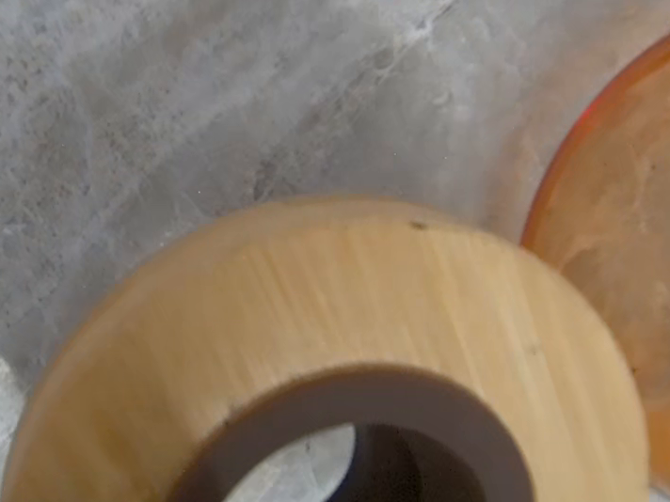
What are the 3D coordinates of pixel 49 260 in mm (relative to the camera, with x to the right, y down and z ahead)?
(-56, 3, 118)

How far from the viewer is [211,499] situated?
86 mm

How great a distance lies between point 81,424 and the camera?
0.250ft

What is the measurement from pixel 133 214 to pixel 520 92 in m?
0.090

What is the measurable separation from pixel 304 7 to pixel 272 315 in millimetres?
69

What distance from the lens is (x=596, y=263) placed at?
18.3 cm

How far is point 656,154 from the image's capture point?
0.179m

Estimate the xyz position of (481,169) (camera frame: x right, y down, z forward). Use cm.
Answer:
(3.0, -1.8, 16.1)

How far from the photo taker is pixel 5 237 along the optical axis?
0.112 m

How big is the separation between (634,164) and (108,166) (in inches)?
4.83

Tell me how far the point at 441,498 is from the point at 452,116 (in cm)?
7.5

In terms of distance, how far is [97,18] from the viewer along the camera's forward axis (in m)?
0.108

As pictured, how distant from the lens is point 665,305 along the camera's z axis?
0.198 metres

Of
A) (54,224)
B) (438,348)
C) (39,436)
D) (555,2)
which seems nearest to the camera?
(39,436)

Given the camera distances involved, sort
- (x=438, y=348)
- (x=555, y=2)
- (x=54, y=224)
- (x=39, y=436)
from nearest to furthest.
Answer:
(x=39, y=436) → (x=438, y=348) → (x=54, y=224) → (x=555, y=2)

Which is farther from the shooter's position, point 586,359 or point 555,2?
point 555,2

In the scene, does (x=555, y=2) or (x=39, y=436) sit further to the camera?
(x=555, y=2)

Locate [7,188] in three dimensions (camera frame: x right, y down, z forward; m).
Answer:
(-0.062, -0.010, 0.109)

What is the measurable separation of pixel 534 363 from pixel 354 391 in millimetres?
26

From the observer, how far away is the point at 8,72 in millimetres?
103

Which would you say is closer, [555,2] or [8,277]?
[8,277]

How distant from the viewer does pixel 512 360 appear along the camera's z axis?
0.333 feet
